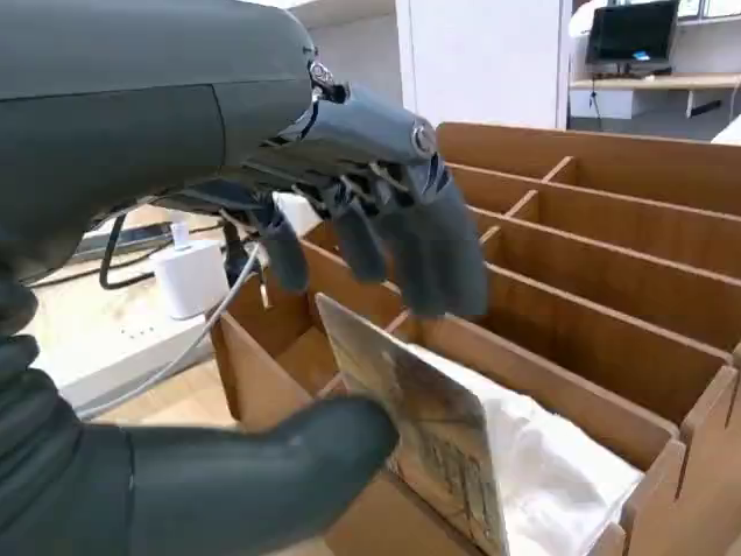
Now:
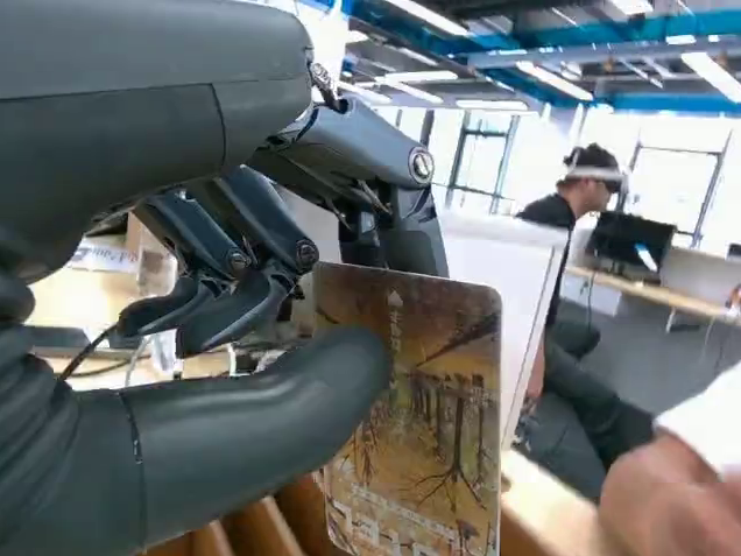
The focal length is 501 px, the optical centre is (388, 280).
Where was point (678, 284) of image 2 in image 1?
[691, 67]
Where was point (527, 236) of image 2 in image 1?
out of view
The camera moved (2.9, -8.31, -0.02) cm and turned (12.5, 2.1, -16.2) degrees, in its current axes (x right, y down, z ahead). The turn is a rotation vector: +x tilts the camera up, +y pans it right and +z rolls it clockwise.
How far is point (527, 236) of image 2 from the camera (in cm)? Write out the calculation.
Same point in image 1: out of view, so can't triangulate
Depth by eye ≈ 46.2 cm
